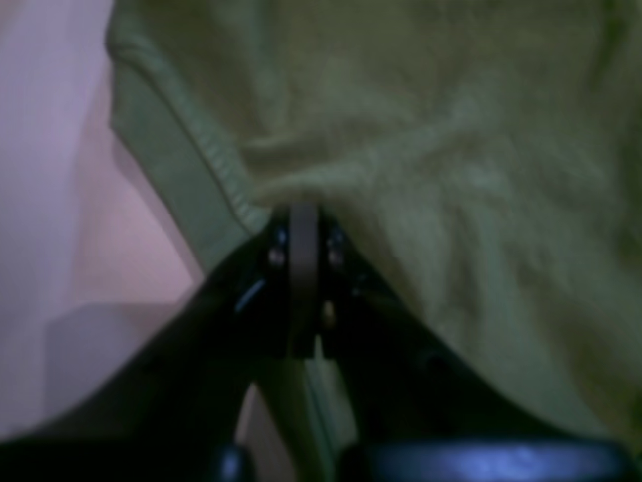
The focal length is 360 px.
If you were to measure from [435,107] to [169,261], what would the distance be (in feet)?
0.367

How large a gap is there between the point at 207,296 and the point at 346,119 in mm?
85

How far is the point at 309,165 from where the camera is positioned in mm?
130

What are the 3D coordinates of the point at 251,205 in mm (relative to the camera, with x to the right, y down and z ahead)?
(-24, -12, 125)

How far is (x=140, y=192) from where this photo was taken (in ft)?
0.411

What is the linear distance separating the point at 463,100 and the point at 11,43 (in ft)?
0.534

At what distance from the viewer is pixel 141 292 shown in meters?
0.126

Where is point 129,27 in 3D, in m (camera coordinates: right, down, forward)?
(-0.066, -0.074, 0.121)

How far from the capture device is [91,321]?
0.125 meters

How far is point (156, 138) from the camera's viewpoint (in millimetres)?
123

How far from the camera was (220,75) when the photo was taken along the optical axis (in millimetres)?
125

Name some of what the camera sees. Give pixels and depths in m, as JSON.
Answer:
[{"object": "t-shirt", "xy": [467, 167], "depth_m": 0.138}]

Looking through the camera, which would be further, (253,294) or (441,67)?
(441,67)

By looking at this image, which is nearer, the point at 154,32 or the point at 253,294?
the point at 253,294

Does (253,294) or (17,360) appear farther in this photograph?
(17,360)

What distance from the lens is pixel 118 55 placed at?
0.121m

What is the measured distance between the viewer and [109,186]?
125 mm
